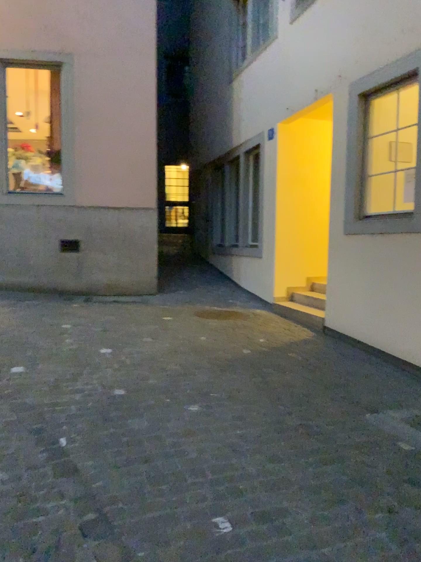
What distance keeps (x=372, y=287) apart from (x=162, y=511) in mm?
3183

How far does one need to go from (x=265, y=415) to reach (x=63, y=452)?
4.25ft

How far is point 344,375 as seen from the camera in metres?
3.90

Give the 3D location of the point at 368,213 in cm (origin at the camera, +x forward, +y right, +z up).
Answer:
(471, 160, 62)

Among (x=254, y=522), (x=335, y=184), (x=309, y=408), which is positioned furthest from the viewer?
(x=335, y=184)

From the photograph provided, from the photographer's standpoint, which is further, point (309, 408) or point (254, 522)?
point (309, 408)

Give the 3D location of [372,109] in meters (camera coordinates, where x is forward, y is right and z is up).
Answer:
(4.57, 1.60, 1.62)

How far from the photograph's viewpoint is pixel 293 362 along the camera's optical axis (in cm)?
416

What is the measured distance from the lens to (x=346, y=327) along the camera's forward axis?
4.79 m

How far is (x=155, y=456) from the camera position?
251 centimetres

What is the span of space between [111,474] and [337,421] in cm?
151

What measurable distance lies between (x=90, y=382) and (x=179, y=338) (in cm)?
137

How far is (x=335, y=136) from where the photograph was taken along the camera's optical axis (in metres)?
4.82

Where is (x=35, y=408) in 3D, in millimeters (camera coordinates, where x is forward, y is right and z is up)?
(2977, -1113, -851)

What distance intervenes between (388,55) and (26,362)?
4093 mm

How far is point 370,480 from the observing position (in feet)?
7.75

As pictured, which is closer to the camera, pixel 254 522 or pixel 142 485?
pixel 254 522

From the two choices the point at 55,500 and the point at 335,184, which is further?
the point at 335,184

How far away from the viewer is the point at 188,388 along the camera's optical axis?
3.47 m

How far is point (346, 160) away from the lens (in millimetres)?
4719

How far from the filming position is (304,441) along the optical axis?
2.76 meters

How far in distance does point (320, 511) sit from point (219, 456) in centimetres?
63

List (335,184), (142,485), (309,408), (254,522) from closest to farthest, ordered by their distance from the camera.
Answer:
(254,522) → (142,485) → (309,408) → (335,184)
